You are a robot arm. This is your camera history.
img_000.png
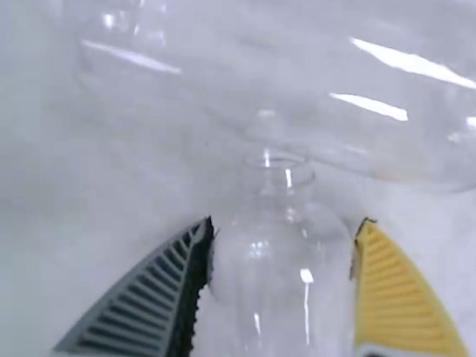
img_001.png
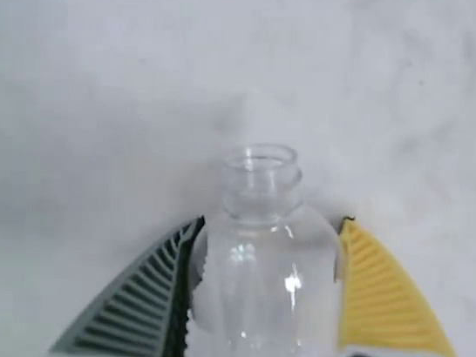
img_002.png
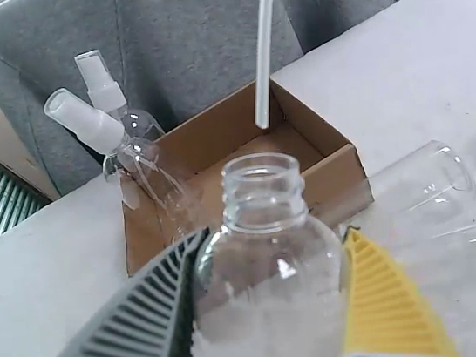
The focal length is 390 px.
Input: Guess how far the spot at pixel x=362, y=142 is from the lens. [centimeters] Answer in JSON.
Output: {"estimate_cm": 30.3}
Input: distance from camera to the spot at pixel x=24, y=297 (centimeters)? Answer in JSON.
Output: {"estimate_cm": 34.3}
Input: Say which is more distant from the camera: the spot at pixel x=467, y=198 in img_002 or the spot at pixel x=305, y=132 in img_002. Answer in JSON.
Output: {"estimate": "spot at pixel x=305, y=132 in img_002"}
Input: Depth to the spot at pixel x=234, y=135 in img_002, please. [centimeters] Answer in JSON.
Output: {"estimate_cm": 36.8}
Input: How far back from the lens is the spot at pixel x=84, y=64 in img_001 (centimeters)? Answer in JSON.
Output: {"estimate_cm": 10.8}
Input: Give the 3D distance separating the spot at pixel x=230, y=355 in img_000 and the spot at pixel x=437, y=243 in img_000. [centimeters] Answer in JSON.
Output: {"estimate_cm": 8.1}
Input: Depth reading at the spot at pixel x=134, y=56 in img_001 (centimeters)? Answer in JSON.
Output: {"estimate_cm": 10.7}
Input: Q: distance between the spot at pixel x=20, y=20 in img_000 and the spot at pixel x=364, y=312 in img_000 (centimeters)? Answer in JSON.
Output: {"estimate_cm": 12.1}
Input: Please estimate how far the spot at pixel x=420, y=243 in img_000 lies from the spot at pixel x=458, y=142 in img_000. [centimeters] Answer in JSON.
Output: {"estimate_cm": 3.5}
